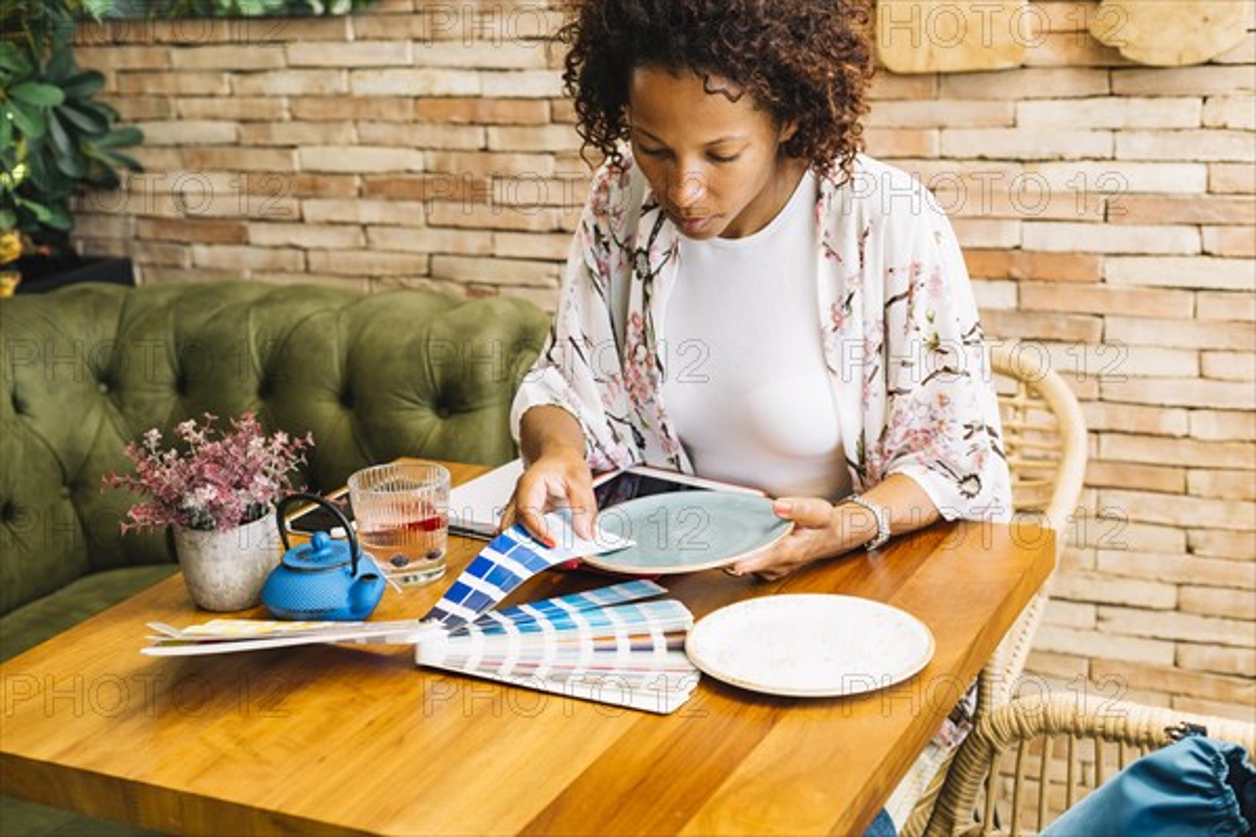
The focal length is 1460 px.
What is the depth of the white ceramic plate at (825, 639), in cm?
142.4
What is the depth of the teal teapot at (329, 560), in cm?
151.3
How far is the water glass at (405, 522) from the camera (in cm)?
168.8
